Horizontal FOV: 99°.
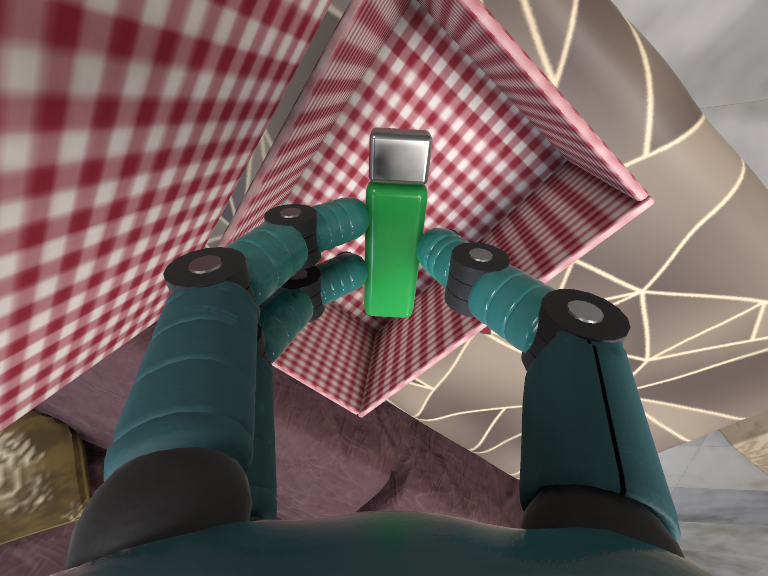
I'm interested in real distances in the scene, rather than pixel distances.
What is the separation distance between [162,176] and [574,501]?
200 millimetres

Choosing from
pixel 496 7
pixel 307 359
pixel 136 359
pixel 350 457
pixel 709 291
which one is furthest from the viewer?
pixel 350 457

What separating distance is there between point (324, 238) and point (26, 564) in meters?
1.159

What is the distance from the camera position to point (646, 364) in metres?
0.514

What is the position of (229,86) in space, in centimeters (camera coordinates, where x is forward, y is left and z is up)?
(15.8, 7.5, 9.8)

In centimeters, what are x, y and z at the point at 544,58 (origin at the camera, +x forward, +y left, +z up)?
(32.3, -15.9, 22.7)

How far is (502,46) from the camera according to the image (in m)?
0.196

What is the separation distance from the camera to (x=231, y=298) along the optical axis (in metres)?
0.068

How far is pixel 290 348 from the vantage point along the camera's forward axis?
39.5 cm

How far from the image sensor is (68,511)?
721 millimetres

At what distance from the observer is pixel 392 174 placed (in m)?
0.108

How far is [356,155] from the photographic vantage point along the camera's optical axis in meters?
0.384

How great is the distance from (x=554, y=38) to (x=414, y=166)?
1.059ft

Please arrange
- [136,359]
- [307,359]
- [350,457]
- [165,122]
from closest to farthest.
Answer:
[165,122]
[307,359]
[136,359]
[350,457]

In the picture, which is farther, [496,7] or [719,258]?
[719,258]

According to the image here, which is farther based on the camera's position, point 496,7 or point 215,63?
point 496,7

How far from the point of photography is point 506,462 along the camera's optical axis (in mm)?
681

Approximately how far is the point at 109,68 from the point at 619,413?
0.533ft

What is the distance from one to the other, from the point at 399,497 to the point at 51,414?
2.719 feet

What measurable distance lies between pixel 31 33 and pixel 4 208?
0.187 ft

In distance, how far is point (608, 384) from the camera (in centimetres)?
6.2

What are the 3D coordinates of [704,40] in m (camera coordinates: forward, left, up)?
(0.621, -0.610, 0.471)

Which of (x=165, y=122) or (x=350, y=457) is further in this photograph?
(x=350, y=457)
